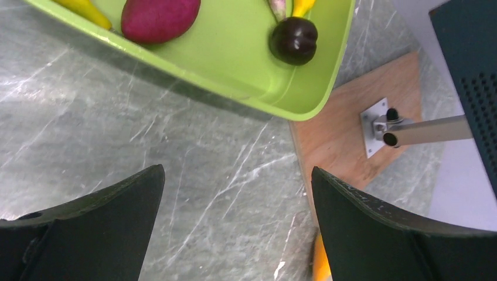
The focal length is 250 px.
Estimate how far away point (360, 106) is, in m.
0.491
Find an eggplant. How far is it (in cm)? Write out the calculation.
Location: (294, 34)
Edge pixels: (288, 63), (299, 17)
Size in the image = sqrt((299 - 288)**2 + (63 - 17)**2) = 47 px
Real size ~ 5.9 cm
Depth = focal length * real size / size in the image = 250 * 5.9 / 47 = 31.4 cm
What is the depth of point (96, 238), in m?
0.083
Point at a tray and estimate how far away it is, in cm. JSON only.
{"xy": [220, 58], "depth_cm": 32.0}
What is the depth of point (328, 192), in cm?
11.7
